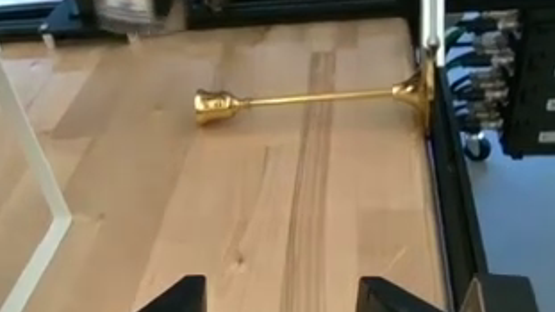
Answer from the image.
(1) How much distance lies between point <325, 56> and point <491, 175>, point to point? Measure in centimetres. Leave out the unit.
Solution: 119.9
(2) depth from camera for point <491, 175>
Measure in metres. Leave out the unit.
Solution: 1.657
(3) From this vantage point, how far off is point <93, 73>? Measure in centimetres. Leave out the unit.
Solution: 61.7
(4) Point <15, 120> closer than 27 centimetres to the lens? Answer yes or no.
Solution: No
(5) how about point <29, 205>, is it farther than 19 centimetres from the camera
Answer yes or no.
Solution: Yes
